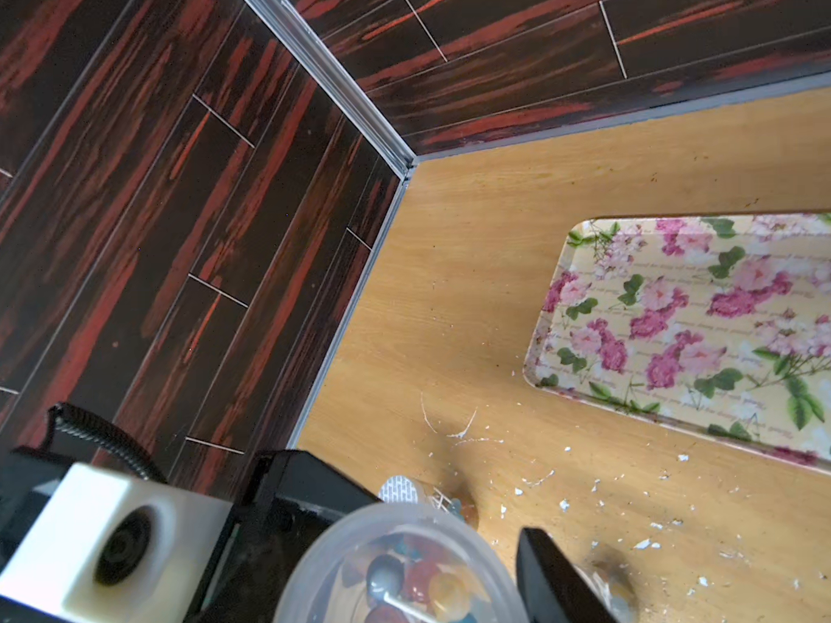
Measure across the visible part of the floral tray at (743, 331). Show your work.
True size ≈ 21.1 cm
Opposite edges: (714, 438), (747, 215)
Apparent size = √((747 - 714)² + (438 - 215)²) = 225 px
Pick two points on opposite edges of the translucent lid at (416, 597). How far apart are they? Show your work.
True size ≈ 4.9 cm
Opposite edges: (282, 597), (519, 597)
Apparent size = 519 - 282 = 237 px
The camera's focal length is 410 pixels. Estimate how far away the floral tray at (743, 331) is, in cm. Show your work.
Distance = focal length · true size / apparent size = 410 · 21.1 / 225 = 38.4 cm
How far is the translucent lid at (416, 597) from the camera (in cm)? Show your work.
Distance = focal length · true size / apparent size = 410 · 4.9 / 237 = 8.5 cm
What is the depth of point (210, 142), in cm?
64.3
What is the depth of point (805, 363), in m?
0.34
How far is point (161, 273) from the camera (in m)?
0.62
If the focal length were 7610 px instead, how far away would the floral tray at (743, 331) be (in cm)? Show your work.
Distance = focal length · true size / apparent size = 7610 · 21.1 / 225 = 713.6 cm
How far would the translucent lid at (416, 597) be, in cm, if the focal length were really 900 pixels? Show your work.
Distance = focal length · true size / apparent size = 900 · 4.9 / 237 = 18.6 cm
